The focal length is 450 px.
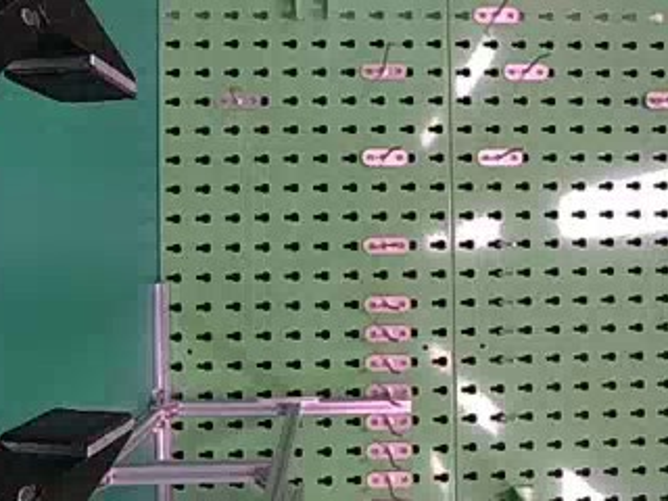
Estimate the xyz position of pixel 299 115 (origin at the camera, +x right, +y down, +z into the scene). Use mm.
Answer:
(-58, -229, 769)

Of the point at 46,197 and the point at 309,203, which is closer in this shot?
the point at 46,197

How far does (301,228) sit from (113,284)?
29.8 centimetres

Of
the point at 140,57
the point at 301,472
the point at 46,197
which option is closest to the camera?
the point at 46,197

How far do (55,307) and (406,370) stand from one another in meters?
0.522

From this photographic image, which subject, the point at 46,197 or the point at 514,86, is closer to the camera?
the point at 46,197

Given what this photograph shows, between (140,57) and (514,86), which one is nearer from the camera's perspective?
(140,57)

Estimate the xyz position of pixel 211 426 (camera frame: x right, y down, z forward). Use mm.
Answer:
(-207, 300, 765)

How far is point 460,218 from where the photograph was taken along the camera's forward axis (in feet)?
2.561

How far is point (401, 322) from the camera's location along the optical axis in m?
0.762

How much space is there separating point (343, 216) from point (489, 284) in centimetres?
27.7

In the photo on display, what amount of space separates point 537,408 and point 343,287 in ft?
1.293

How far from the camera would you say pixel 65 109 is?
1.684ft

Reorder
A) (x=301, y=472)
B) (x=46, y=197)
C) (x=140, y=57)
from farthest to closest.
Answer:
(x=301, y=472), (x=140, y=57), (x=46, y=197)

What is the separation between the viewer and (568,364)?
0.763 m

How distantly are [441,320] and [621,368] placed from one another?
32.7 centimetres

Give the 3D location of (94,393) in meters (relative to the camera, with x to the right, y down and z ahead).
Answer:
(-0.297, 0.178, 0.563)

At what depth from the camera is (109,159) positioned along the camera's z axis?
0.609 meters

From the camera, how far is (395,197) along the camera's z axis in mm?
767

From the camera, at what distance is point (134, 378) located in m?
0.668

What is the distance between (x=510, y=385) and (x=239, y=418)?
1.529ft

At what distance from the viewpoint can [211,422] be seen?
30.06 inches

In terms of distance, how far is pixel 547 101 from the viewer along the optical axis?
77.9 centimetres
